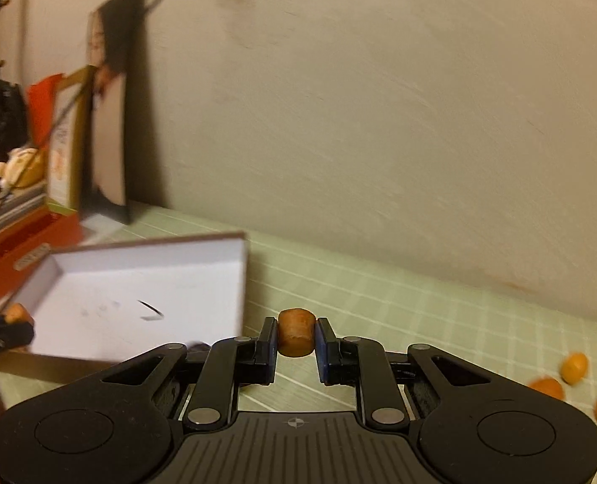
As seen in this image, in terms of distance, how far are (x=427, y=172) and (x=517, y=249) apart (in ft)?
0.49

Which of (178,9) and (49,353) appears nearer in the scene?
(49,353)

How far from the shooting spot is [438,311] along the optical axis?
31.9 cm

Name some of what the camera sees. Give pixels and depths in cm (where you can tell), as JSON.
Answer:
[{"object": "box", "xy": [238, 279]}, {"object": "green checked cloth", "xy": [402, 309], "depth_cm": 32.8}]

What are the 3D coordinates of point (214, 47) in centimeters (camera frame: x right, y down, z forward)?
(-12.6, -29.7, 39.9)

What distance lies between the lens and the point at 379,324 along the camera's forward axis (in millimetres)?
311

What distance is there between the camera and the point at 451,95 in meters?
0.29

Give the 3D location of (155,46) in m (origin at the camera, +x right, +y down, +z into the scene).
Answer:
(-0.258, -0.358, 0.449)

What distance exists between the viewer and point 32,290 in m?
0.33

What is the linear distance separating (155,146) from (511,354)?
664 mm

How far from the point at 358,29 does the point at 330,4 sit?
0.164ft

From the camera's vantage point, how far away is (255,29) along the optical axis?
1.175 ft

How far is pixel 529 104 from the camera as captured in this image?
0.24 metres

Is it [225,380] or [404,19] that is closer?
[225,380]

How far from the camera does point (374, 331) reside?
0.30 m

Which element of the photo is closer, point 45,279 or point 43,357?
point 43,357

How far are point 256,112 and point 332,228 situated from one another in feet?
0.66

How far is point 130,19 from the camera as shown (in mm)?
412
